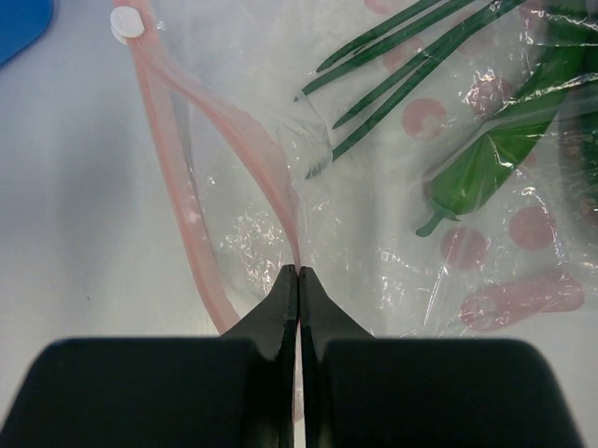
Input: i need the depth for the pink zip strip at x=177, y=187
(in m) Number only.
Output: 0.233
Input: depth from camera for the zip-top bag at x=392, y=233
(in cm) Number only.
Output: 21.7
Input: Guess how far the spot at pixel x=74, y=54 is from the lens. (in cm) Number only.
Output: 24.0
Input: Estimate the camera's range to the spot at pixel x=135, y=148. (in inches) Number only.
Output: 9.3
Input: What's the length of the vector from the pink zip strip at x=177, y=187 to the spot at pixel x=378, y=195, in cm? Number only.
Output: 12.6
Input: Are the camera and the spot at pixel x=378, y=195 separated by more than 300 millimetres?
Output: no
